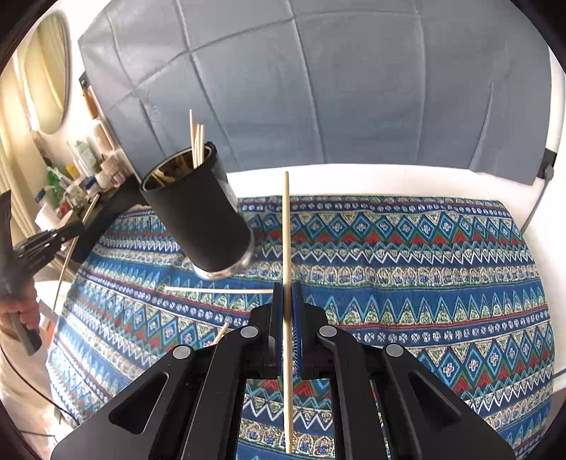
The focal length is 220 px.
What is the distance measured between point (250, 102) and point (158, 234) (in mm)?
338

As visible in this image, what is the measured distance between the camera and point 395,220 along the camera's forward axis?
1.021 ft

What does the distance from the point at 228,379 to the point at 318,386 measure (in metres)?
0.182

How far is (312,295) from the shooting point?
264 millimetres

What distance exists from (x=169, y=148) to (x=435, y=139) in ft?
2.044

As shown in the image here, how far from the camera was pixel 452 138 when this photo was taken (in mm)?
301

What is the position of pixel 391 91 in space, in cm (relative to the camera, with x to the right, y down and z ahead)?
(18.9, -25.2, 28.1)

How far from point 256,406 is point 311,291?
0.158 metres

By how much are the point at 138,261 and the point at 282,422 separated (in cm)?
39.8

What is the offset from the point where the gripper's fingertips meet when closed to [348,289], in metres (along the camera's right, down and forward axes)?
(0.082, 0.030, 0.129)

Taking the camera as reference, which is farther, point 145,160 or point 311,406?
point 145,160

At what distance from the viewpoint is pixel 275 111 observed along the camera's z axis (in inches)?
14.54

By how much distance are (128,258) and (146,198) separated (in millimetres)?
271

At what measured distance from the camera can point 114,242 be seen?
45.9cm

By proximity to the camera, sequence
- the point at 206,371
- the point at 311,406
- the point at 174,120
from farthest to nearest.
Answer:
the point at 174,120
the point at 311,406
the point at 206,371

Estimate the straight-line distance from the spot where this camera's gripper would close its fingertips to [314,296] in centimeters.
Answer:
14.4

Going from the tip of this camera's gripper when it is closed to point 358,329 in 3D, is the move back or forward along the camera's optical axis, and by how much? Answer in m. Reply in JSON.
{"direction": "forward", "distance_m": 0.091}

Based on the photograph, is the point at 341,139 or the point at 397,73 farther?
the point at 341,139

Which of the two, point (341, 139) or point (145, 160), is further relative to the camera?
point (145, 160)

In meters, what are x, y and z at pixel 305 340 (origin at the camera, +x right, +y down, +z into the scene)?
(0.009, 0.041, 0.077)

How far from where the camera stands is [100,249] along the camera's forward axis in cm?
44.7

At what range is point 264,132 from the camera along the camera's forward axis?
410mm

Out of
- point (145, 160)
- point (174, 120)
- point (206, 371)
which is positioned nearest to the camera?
point (206, 371)

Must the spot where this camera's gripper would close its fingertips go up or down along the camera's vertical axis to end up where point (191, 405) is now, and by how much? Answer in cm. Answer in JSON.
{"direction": "down", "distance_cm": 2.1}

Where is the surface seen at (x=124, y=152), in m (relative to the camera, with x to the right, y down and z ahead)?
(-0.503, -0.266, 0.522)

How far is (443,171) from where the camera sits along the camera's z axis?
359 millimetres

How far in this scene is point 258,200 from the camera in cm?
41.7
